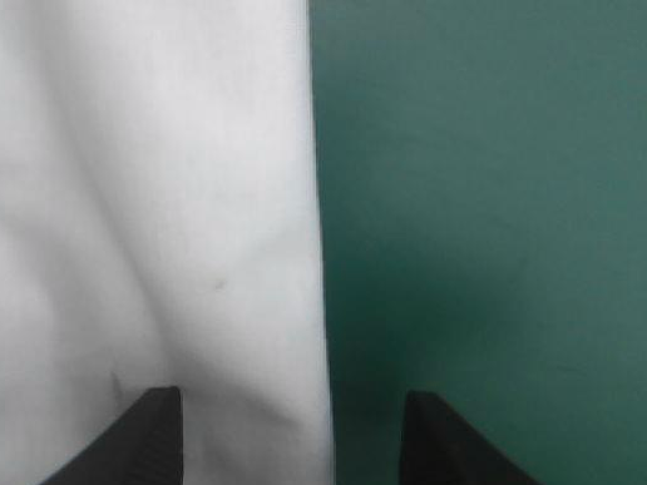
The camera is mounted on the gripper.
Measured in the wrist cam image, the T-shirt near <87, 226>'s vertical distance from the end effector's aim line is 3.8 cm up.
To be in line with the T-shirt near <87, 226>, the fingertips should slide 4.1 cm left.
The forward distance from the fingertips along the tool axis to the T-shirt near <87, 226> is 1.7 cm.
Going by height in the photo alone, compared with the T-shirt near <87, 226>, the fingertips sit lower.
